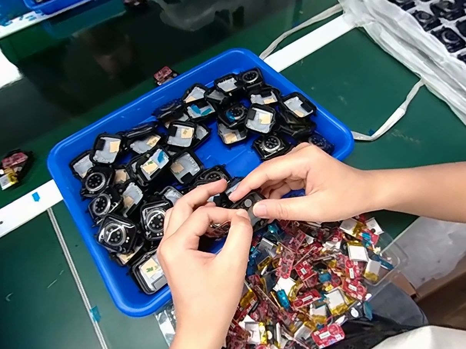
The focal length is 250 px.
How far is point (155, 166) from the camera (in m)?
0.29
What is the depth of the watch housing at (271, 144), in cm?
32.7
